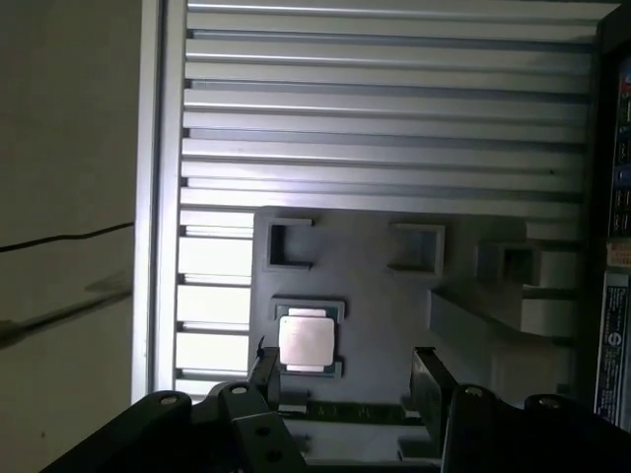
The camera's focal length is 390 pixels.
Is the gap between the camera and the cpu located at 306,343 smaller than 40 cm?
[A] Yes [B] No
[A] Yes
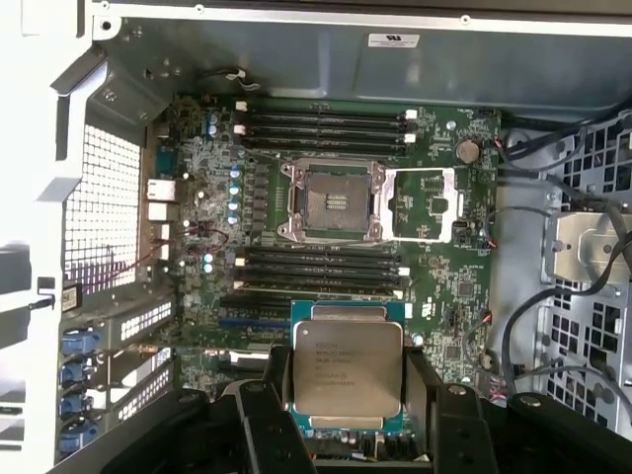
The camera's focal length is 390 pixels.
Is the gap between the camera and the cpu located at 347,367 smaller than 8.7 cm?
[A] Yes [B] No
[B] No
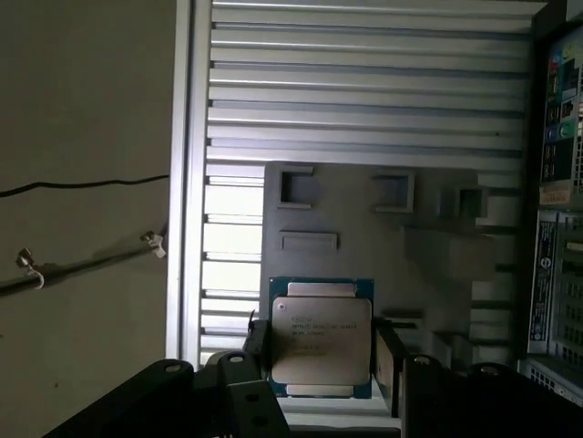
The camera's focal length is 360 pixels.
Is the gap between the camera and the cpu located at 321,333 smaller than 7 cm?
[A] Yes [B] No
[B] No
